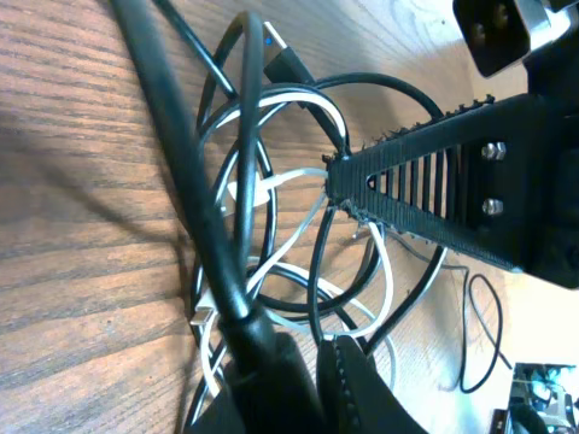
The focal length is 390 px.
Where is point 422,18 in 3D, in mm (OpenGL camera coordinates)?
(226, 336, -650)

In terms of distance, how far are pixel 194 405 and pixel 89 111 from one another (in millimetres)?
126

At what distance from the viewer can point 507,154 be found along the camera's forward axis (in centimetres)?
13.9

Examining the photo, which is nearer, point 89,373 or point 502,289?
point 89,373

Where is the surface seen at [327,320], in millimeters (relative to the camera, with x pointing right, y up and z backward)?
(26, -69, -261)

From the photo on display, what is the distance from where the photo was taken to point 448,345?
0.48 m

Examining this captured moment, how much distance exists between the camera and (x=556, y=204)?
135 mm

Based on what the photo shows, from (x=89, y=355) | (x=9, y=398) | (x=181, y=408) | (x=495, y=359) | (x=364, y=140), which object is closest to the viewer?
(x=9, y=398)

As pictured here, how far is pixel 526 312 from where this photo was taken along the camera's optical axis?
3.006ft

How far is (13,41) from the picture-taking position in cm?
13.3

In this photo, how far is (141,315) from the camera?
0.508 ft

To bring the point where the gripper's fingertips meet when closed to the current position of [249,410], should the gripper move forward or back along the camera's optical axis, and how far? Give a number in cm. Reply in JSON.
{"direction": "back", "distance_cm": 2.5}

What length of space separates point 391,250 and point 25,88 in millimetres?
314

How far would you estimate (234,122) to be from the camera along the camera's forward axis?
218 mm

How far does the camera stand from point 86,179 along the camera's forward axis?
146 millimetres

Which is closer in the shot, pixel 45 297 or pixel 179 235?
pixel 45 297

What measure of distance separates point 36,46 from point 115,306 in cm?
9.6

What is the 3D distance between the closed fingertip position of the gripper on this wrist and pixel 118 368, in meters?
0.08

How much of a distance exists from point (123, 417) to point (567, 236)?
16.6 cm

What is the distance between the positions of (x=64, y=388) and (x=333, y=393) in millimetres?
100

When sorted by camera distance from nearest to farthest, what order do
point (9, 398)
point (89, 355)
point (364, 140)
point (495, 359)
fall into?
point (9, 398), point (89, 355), point (364, 140), point (495, 359)

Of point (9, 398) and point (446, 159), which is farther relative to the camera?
point (446, 159)

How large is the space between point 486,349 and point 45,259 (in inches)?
27.29

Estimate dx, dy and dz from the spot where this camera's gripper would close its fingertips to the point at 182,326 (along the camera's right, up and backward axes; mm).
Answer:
(-48, -13, -74)

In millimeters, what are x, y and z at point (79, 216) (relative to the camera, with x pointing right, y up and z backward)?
(-74, 0, -141)

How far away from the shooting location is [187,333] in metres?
0.17

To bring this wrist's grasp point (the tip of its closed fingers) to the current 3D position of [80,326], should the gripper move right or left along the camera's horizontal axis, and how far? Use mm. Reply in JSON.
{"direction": "left", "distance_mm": 74}
